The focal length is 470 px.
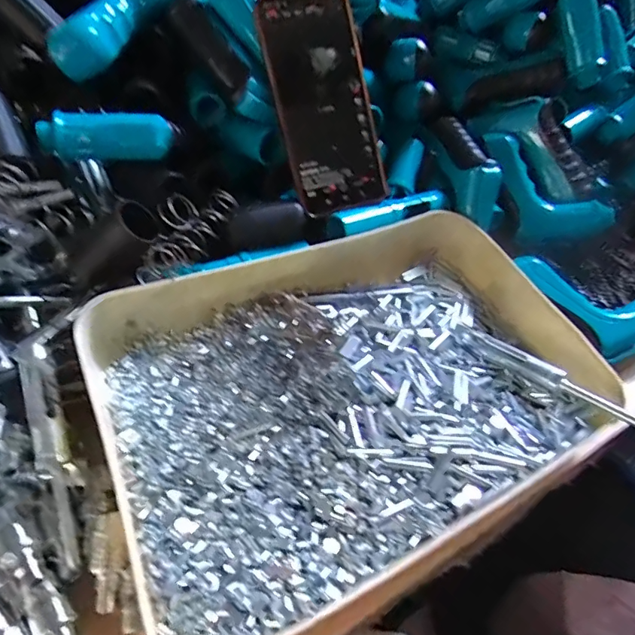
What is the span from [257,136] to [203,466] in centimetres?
24.9

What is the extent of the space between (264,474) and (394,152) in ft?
1.093

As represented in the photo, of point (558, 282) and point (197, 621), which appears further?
point (558, 282)

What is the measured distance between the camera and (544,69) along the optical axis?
1.478 ft

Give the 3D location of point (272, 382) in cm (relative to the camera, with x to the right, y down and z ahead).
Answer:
(-3.1, 4.5, 32.4)

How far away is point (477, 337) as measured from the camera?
37.7 cm

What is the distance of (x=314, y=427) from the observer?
29.5 cm

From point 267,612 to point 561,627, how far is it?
0.326 metres

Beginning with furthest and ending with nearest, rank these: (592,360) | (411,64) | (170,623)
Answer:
1. (411,64)
2. (592,360)
3. (170,623)

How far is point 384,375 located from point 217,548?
0.148 m

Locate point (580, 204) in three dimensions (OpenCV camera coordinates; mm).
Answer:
(242, -104, 432)

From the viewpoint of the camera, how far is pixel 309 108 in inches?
14.33

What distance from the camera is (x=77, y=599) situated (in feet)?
0.872

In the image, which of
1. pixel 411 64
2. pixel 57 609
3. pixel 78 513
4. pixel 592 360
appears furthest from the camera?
pixel 411 64

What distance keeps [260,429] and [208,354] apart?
0.077 metres

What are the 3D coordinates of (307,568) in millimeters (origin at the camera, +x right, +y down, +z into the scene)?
(-5, 133, 248)

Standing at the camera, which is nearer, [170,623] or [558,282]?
[170,623]

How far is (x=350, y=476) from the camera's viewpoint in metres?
0.274

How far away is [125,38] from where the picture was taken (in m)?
0.363

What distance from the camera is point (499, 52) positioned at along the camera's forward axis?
1.561 feet

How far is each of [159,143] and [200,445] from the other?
21.0 cm

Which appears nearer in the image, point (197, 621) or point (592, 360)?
point (197, 621)

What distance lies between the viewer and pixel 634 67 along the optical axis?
0.481 meters
